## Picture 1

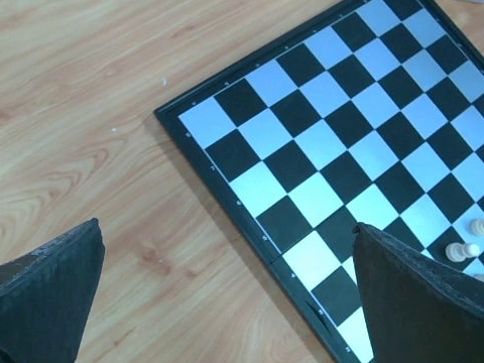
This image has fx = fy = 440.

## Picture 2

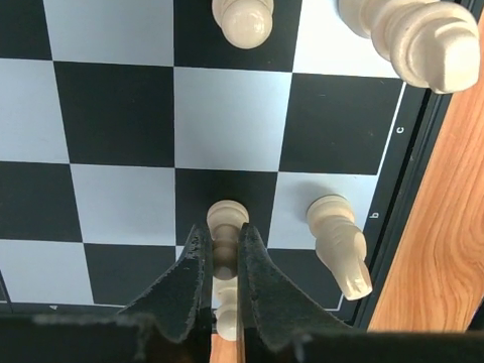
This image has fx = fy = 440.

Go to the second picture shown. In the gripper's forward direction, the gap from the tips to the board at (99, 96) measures 2.4 centimeters.
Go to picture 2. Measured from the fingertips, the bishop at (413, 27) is 9.0 centimeters away.
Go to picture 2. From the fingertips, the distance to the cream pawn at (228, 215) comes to 0.6 centimeters.
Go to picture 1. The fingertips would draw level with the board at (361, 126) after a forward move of 20.7 centimeters.
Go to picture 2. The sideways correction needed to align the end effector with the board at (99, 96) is 3.9 centimeters left.
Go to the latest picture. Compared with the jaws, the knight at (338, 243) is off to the right.
